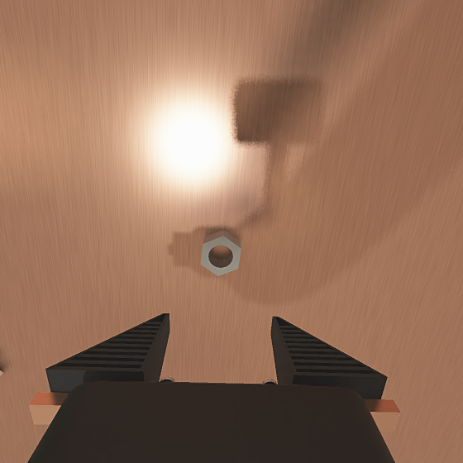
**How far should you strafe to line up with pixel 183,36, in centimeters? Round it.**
3 cm left.

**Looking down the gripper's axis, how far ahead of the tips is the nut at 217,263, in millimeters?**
102 mm.

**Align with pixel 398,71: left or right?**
Right.

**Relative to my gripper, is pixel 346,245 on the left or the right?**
Right.

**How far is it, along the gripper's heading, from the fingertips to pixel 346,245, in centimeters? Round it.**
11 cm.

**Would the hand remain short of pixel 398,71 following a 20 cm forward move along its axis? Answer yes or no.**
No.

